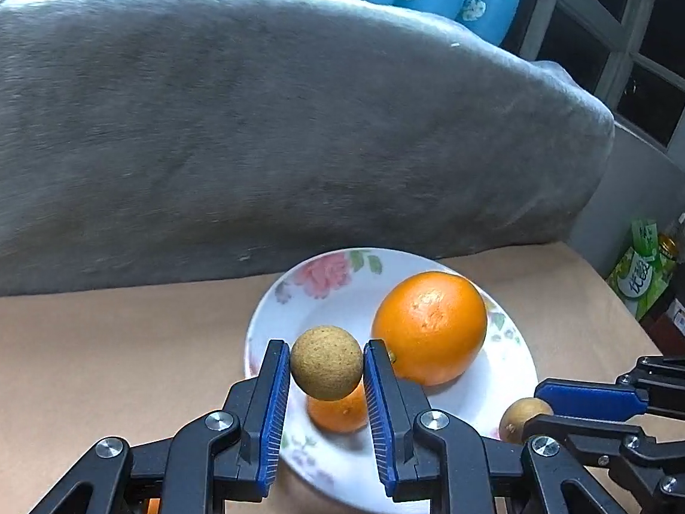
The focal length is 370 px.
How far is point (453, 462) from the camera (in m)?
0.064
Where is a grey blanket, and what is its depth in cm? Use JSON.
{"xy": [132, 124], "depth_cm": 15.7}
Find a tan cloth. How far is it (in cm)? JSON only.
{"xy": [86, 386], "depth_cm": 16.6}
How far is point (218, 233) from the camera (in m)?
0.225
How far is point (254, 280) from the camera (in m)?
0.260
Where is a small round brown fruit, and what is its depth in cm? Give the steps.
Position in the image: (325, 353)
Opposite edges: (326, 325), (326, 400)
Apparent span = 400 - 325 = 75 px
Physical span ~ 2.5 cm
Depth = focal length * physical span / apparent span = 370 * 2.5 / 75 = 12.3 cm
